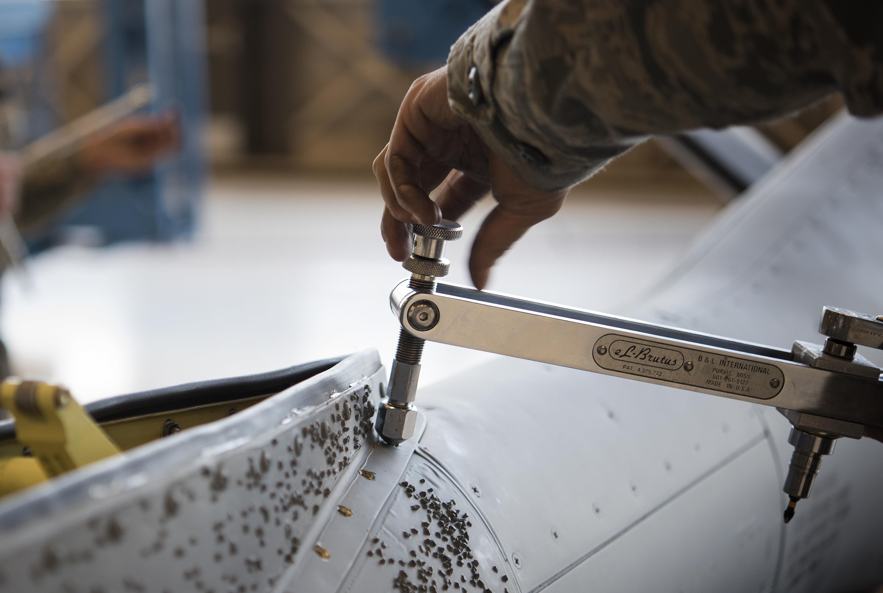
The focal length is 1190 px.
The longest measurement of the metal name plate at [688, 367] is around 101mm.
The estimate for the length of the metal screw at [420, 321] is 118mm.
